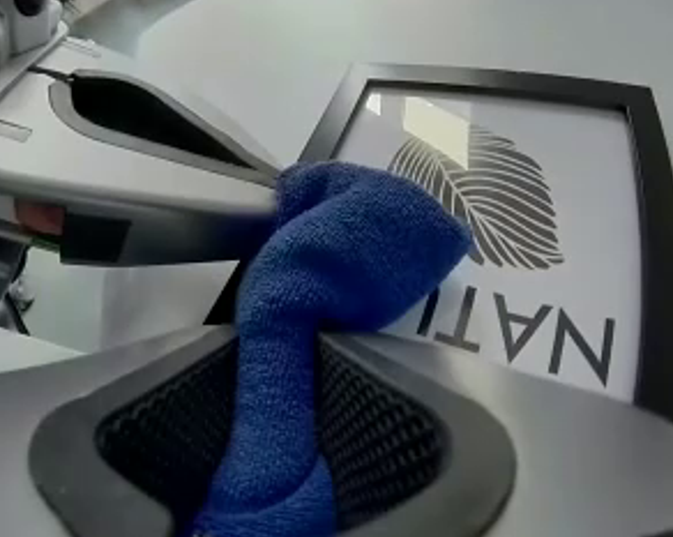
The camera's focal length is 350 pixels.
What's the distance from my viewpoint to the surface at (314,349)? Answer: ~10.9 centimeters
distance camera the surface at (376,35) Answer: ~19.9 centimeters
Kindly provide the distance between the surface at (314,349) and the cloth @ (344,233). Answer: ~3.6 centimeters
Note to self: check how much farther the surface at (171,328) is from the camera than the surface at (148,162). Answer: ~5.6 centimeters
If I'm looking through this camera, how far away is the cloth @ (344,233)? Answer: ~10.8 centimeters
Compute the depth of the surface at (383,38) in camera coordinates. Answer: ~19.6 centimeters
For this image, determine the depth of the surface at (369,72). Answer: ~16.8 centimeters
